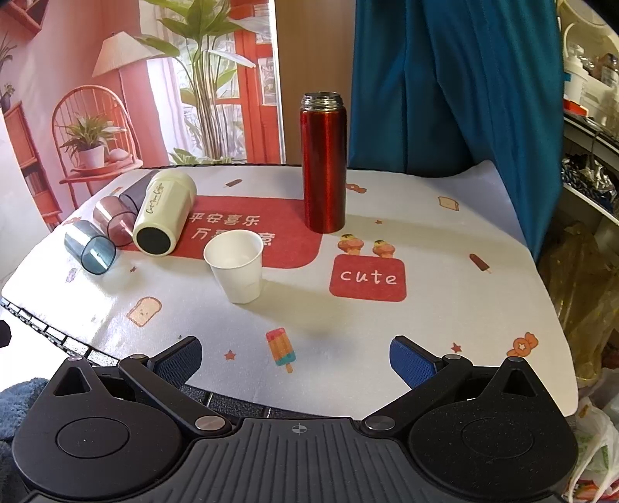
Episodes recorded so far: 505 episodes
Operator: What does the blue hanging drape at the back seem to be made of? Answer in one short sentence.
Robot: It seems to be made of fabric.
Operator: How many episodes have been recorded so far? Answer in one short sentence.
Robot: 505 episodes have been recorded so far.
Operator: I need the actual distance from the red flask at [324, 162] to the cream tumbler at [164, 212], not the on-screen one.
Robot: 232 mm
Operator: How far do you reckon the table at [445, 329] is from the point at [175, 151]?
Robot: 902 mm
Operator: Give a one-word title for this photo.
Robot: Drinkware
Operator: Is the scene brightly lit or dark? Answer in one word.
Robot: Bright
